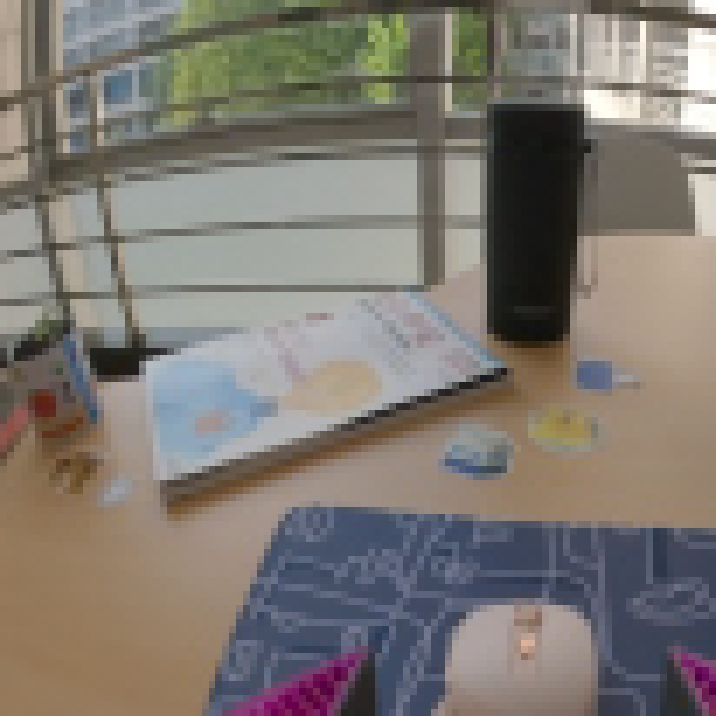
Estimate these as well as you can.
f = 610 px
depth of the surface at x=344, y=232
Looks like 1.847 meters.

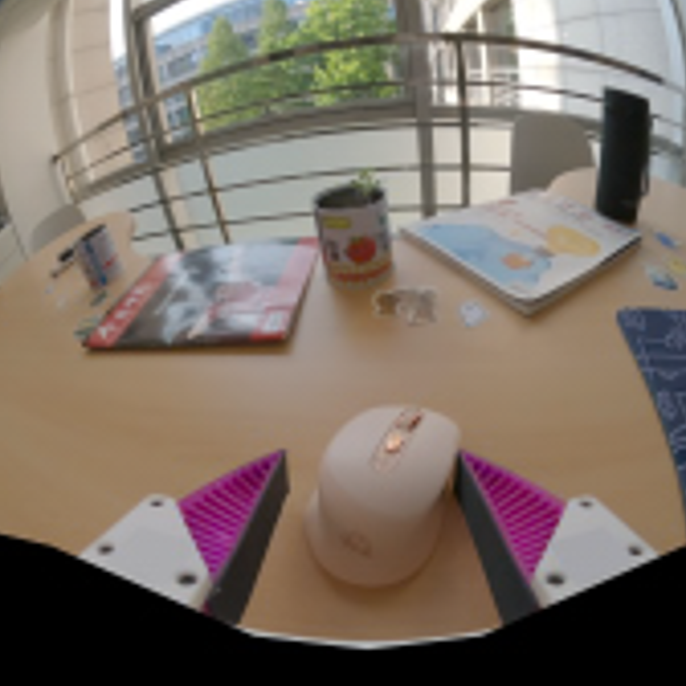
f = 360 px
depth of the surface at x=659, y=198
Looks like 0.468 meters.

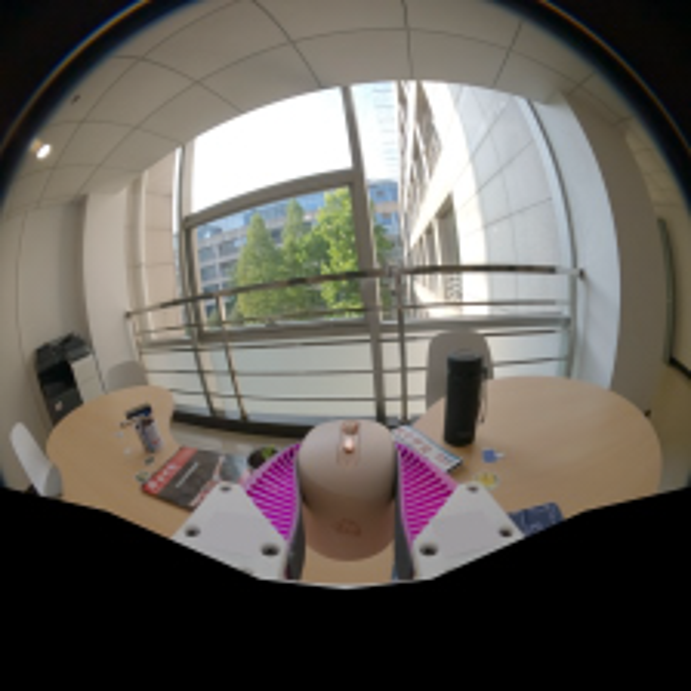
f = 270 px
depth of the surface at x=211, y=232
Looks like 1.888 meters.

